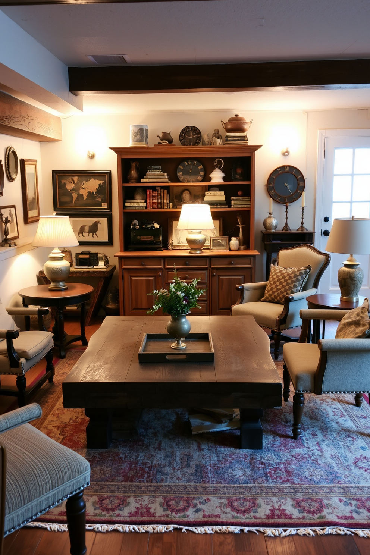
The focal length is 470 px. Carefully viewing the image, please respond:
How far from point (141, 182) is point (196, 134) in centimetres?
88

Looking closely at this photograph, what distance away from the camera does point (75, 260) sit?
589cm

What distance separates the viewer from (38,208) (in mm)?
5672

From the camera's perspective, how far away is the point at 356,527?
2186 mm

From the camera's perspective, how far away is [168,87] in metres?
4.02

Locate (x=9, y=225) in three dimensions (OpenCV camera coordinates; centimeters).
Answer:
(-174, -52, 462)

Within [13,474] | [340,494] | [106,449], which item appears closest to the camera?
[13,474]

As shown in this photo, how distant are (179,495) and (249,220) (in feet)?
12.6

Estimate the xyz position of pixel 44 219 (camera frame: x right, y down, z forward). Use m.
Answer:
(-1.34, -0.55, 4.45)

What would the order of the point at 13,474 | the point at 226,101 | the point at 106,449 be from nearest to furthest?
the point at 13,474, the point at 106,449, the point at 226,101

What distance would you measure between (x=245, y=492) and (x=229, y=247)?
11.6ft

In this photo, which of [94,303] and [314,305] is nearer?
[314,305]

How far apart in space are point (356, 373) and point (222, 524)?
124cm

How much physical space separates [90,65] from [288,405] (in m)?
3.26

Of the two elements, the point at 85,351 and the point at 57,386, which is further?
the point at 57,386

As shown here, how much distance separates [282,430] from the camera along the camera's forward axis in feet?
10.1

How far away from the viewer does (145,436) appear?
302cm

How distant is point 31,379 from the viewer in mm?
3998

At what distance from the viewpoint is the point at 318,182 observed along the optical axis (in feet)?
18.8

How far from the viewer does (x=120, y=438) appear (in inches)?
117

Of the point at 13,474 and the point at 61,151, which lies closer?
the point at 13,474

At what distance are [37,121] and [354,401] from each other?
3968 mm

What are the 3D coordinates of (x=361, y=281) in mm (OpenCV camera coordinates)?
(1534, 37, 4035)
